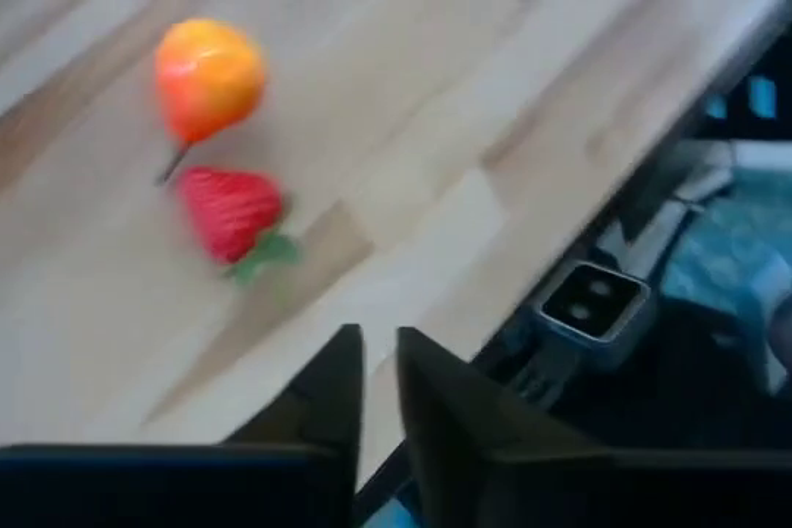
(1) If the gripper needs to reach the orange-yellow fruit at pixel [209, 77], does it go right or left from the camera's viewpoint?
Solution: Left
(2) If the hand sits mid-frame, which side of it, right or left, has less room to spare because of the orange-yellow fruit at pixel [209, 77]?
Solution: Left
